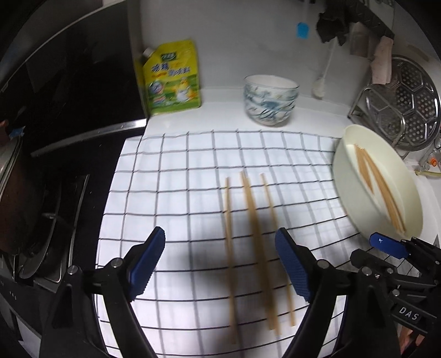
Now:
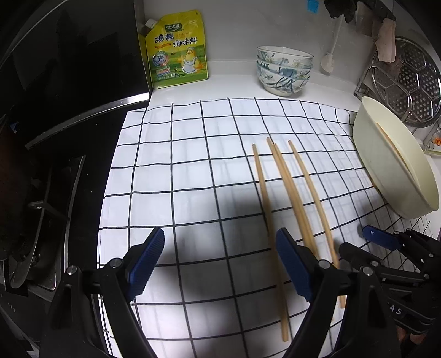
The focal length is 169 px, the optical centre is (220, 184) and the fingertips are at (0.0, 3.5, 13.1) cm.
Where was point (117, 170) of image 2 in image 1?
[114, 193]
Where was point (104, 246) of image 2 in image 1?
[101, 254]
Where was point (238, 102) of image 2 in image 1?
[221, 135]
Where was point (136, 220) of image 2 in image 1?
[128, 236]
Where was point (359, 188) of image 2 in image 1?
[326, 219]
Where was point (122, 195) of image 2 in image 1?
[117, 214]
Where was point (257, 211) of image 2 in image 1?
[221, 237]
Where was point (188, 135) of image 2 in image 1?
[173, 166]
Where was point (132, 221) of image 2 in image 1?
[124, 236]
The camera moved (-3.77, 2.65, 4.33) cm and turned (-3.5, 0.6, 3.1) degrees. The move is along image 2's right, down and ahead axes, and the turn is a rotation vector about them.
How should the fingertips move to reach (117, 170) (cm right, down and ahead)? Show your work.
In image 1: (114, 193)
Lens distortion: too large to triangulate
Depth by eye ≈ 18.1 cm
Right of the camera ≈ -12.8 cm
Down from the camera ≈ -1.8 cm
From the fingertips = (right, down, depth) − fingertips = (-12.8, -1.8, 18.1) − (0.0, 3.5, 13.1) = (-12.8, -5.3, 5.0) cm
Between the fingers? no
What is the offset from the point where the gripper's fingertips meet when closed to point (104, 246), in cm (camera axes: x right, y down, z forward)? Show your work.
In image 1: (101, 254)
Lens distortion: too large to triangulate
Depth by eye ≈ 13.4 cm
Right of the camera ≈ -11.9 cm
Down from the camera ≈ 6.3 cm
From the fingertips = (right, down, depth) − fingertips = (-11.9, 6.3, 13.4) − (0.0, 3.5, 13.1) = (-11.9, 2.8, 0.3) cm
Between the fingers? no
